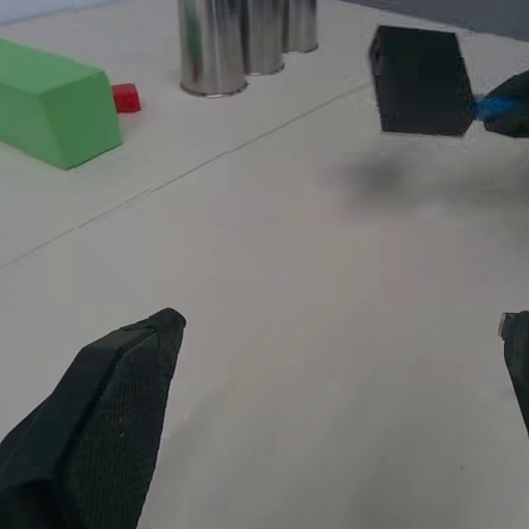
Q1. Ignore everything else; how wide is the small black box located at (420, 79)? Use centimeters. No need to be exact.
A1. ~5 cm

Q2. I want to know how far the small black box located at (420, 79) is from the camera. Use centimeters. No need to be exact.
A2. ~24 cm

